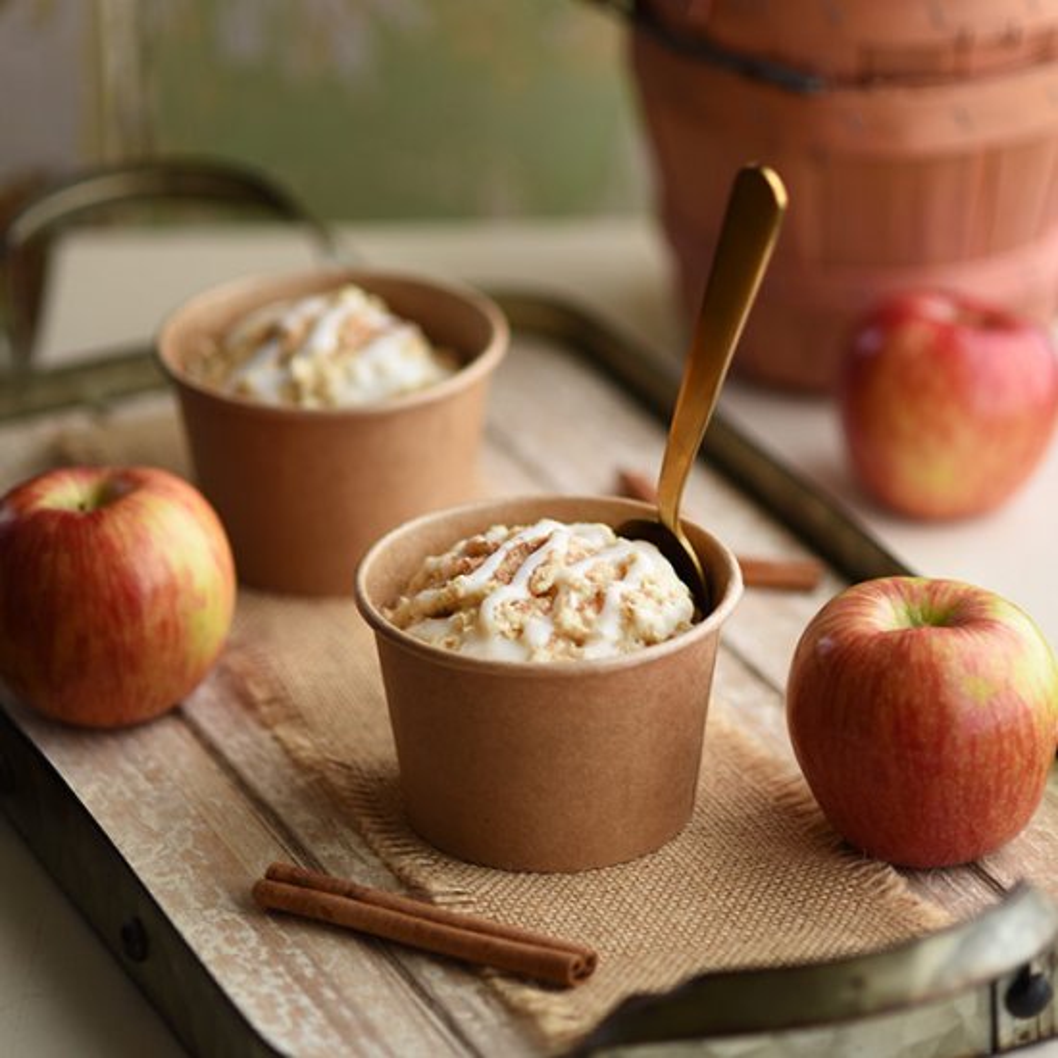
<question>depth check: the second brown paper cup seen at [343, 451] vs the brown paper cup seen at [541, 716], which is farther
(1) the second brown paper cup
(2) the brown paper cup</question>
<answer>(1) the second brown paper cup</answer>
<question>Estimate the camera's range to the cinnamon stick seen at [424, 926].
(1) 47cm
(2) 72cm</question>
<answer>(2) 72cm</answer>
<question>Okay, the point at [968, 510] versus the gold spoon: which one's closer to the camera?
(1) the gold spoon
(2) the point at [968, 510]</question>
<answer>(1) the gold spoon</answer>
